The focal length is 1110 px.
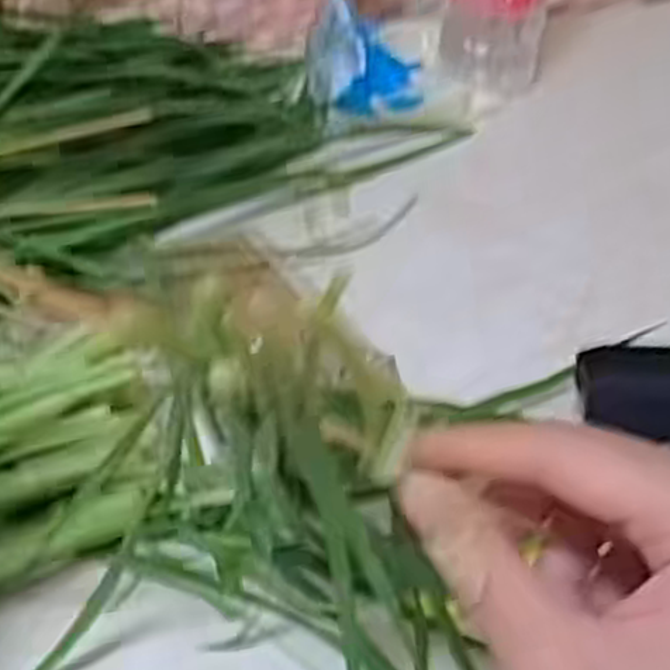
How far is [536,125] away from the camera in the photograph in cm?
73.4

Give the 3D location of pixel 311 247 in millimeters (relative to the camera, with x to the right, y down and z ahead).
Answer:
(-13, -47, 607)

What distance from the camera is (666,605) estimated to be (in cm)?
22.6

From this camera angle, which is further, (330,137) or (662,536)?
(330,137)

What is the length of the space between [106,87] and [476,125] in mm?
242

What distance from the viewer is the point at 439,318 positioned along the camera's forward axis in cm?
56.2

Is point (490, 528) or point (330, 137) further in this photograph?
point (330, 137)

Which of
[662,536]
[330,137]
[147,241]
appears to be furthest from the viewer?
[330,137]

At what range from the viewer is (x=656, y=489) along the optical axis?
0.762 feet

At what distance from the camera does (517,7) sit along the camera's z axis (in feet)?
2.374

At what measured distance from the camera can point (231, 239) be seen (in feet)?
2.002

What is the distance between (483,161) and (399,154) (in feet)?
0.179

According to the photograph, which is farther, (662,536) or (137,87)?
(137,87)

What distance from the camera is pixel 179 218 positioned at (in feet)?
2.068

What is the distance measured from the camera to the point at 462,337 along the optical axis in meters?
0.554

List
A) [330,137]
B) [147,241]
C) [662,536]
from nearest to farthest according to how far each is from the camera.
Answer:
1. [662,536]
2. [147,241]
3. [330,137]

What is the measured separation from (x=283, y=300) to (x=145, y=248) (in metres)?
0.092

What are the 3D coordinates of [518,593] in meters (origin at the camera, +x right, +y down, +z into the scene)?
(0.040, 0.056, 0.240)

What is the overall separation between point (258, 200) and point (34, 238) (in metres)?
0.145

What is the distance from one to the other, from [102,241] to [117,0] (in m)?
0.850

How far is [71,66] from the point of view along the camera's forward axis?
0.647 m

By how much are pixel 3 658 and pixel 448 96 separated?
1.584 ft

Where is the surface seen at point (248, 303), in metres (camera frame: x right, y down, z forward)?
(-0.044, -0.016, 0.564)
